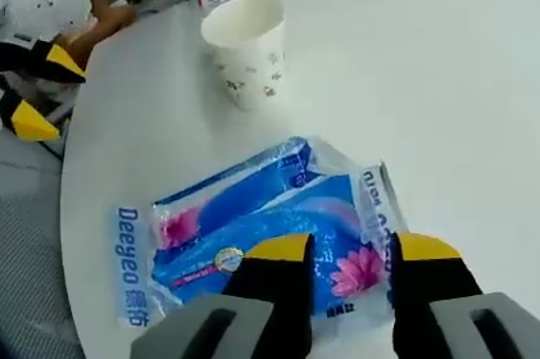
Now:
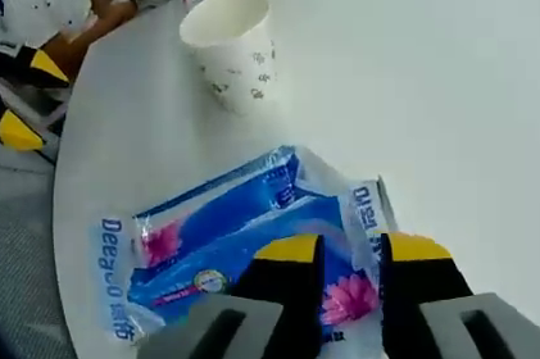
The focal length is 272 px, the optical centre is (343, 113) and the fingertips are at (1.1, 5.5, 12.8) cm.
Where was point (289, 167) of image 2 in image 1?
[301, 155]
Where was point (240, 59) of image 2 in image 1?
[256, 59]
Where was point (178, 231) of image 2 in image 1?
[197, 215]
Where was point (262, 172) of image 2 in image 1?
[276, 160]
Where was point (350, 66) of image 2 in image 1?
[353, 67]
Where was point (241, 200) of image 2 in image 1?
[257, 185]
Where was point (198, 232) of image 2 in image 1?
[216, 215]
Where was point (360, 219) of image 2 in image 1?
[368, 197]
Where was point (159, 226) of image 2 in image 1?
[178, 212]
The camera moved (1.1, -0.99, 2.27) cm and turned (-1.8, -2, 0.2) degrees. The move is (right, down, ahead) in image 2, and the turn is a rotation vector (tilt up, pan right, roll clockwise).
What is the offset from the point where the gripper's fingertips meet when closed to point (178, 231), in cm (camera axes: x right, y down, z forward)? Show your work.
Same point in image 1: (197, 215)
Lens distortion: too large to triangulate
Estimated depth ≈ 13.4 cm
Right of the camera ≈ -10.3 cm
Down from the camera ≈ 7.4 cm
Offset = (right, down, depth) − fingertips = (-10.3, 7.4, 13.4) − (1.1, 5.5, 12.8) = (-11.4, 1.9, 0.6) cm
Between the fingers? no
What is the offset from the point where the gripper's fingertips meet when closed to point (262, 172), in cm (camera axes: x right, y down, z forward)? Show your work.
Same point in image 1: (276, 160)
Lens distortion: too large to triangulate
Estimated depth ≈ 15.6 cm
Right of the camera ≈ -4.9 cm
Down from the camera ≈ 3.6 cm
Offset = (right, down, depth) − fingertips = (-4.9, 3.6, 15.6) − (1.1, 5.5, 12.8) = (-6.0, -1.9, 2.8) cm
Between the fingers? no
